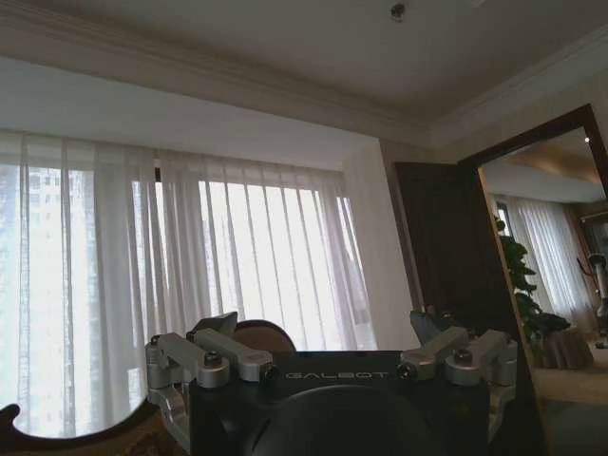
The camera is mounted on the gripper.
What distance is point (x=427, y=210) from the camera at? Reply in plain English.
Roughly 8.5 ft.
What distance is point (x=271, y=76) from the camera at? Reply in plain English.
Roughly 7.2 ft.
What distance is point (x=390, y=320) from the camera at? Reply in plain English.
Roughly 8.7 ft.
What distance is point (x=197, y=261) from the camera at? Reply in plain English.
Roughly 8.7 ft.
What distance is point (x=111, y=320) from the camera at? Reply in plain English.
Roughly 7.3 ft.
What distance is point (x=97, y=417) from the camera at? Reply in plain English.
Roughly 6.7 ft.
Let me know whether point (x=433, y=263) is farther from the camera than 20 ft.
no
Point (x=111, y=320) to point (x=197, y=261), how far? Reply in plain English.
Best guess: 2.2 ft.
